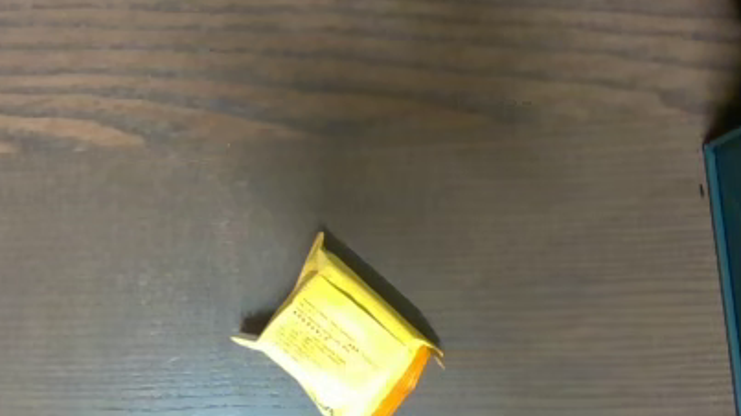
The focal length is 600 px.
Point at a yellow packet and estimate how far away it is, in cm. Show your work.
Pixel: (341, 345)
Endpoints: (287, 301), (396, 408)
Size in pixels = √((396 - 287)² + (408 - 301)²) = 153 px
Physical size ≈ 6.2 cm
Distance = focal length × physical size / size in pixels = 600 × 6.2 / 153 = 24.3 cm
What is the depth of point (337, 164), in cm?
27.5
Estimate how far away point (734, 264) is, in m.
0.267
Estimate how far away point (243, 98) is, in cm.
27.8
